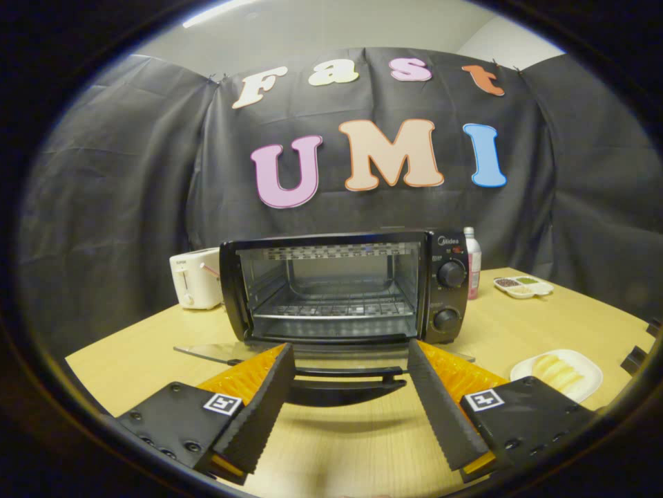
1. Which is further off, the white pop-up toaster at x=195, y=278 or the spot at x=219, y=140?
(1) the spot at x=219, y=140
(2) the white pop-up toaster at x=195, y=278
1
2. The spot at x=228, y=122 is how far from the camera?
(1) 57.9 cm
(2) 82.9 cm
2
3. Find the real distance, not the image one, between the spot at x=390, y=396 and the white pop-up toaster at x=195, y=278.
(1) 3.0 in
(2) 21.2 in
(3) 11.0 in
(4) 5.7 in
2
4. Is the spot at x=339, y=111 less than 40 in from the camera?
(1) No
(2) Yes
2
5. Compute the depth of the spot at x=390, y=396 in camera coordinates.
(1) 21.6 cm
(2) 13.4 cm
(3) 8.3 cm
1
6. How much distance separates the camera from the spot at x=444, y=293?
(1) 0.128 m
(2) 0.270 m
2
